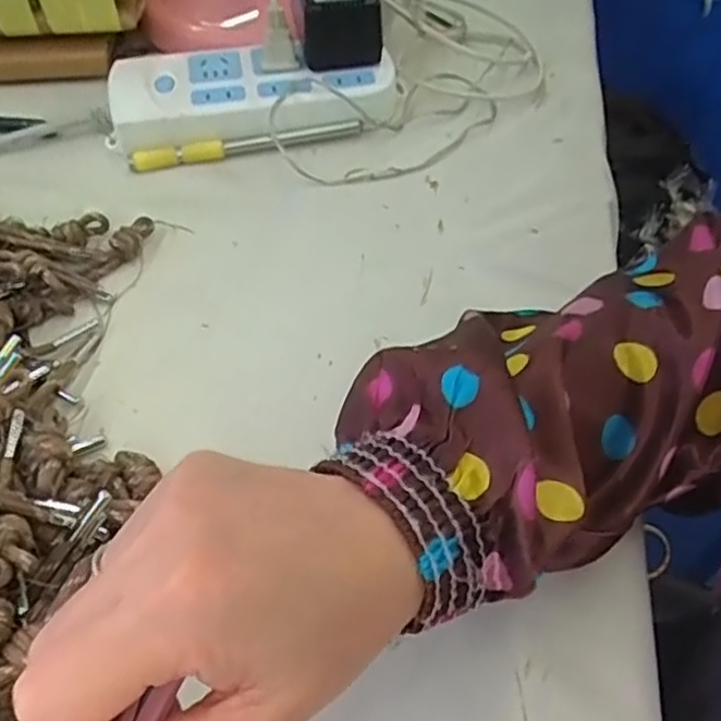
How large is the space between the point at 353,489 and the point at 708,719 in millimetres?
174

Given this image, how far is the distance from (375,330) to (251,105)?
18.4 centimetres

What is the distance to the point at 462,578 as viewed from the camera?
215 millimetres

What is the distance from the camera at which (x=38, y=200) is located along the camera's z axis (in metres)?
0.45

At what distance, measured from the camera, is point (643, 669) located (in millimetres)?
272

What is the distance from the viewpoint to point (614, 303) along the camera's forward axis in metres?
0.28

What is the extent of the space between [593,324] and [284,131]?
10.79 inches

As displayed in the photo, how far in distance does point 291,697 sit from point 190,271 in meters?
0.28

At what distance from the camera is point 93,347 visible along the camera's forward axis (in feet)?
1.25

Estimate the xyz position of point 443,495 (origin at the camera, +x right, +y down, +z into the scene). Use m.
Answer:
(0.025, 0.041, 0.218)

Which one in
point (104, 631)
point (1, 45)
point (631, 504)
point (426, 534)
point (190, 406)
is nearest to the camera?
point (104, 631)

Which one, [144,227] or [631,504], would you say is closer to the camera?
[631,504]

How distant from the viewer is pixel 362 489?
0.22m

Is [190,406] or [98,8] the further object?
[98,8]

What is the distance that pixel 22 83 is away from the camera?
20.46 inches

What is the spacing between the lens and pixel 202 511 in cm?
18.7

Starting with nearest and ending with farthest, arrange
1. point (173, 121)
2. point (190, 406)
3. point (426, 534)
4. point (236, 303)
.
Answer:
point (426, 534)
point (190, 406)
point (236, 303)
point (173, 121)

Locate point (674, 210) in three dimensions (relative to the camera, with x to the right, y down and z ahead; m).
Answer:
(0.501, -0.239, 1.144)

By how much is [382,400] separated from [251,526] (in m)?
0.09

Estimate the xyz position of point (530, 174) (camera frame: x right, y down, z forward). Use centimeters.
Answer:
(10.2, -11.2, 43.3)

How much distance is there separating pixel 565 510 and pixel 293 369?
0.611ft

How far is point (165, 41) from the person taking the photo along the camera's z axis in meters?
0.56

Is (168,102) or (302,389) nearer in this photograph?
(302,389)
